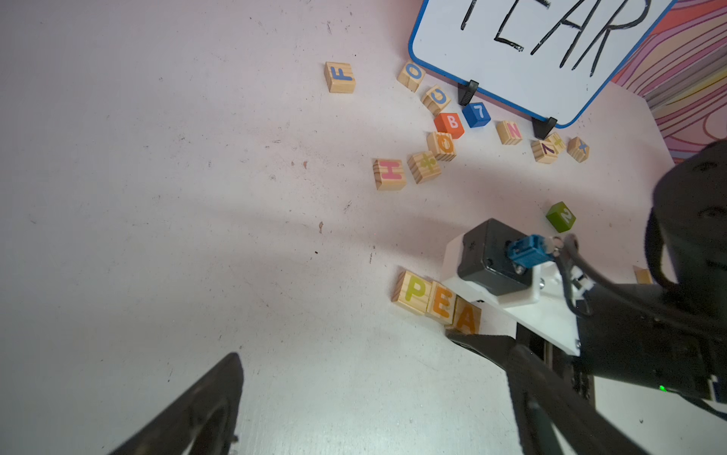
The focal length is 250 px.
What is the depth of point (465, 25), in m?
0.320
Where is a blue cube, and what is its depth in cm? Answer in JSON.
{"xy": [475, 112], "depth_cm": 35.6}
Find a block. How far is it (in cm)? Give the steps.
Pixel: (339, 73)
Opposite edges: (325, 77), (353, 77)
Size in the image = 353 - 325 = 28 px
Physical size ≈ 3.3 cm
Distance from the camera = focal length * physical size / size in the image = 250 * 3.3 / 28 = 29.5 cm
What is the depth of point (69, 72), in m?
0.210
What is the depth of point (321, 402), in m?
0.196
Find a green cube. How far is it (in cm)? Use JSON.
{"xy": [561, 217], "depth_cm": 34.7}
